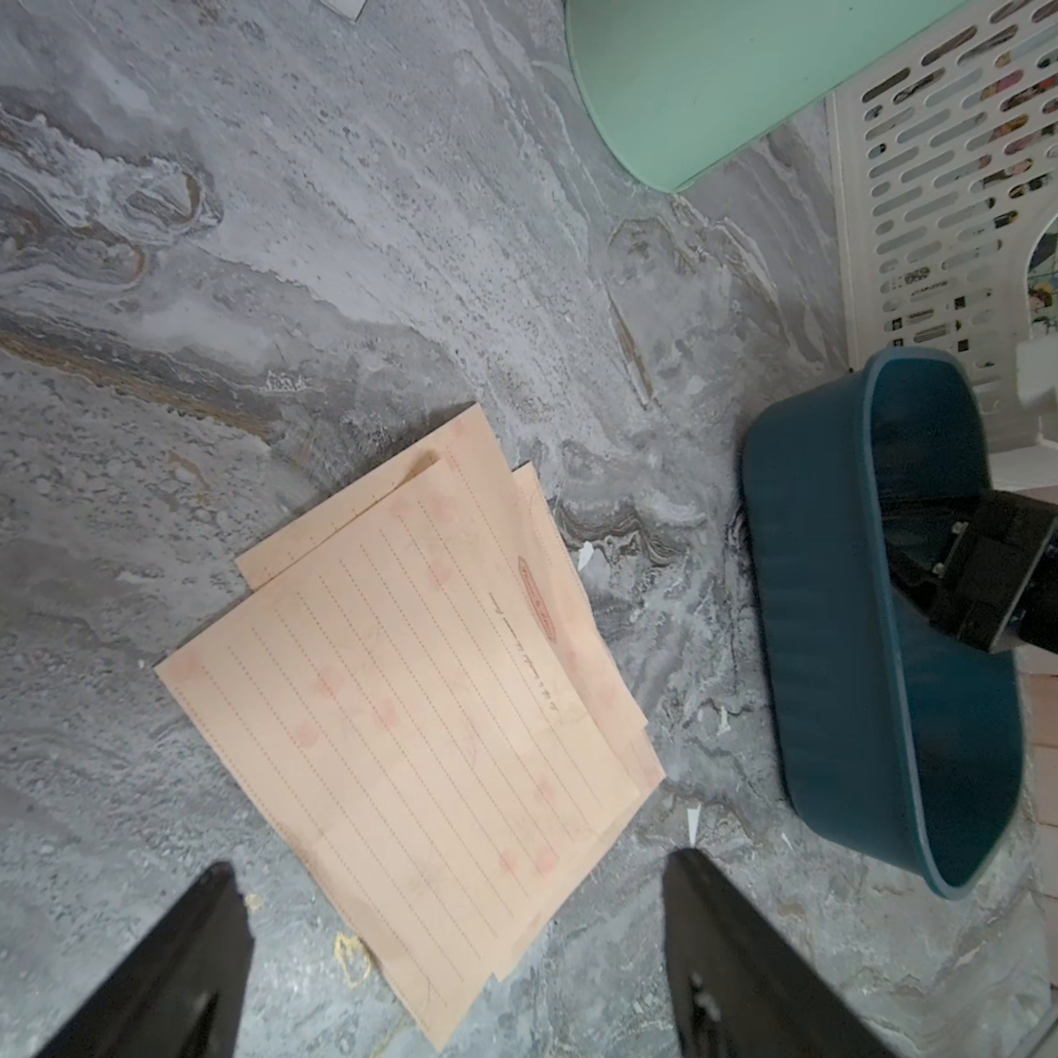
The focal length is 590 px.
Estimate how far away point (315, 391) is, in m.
0.185
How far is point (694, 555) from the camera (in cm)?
28.5
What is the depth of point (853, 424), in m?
0.248
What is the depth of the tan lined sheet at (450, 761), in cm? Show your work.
True size ≈ 14.5 cm
Edges: (302, 561), (548, 892)
Apparent size = √((548 − 302)² + (892 − 561)²) = 412 px
Depth = focal length × true size / apparent size = 590 × 14.5 / 412 = 20.8 cm
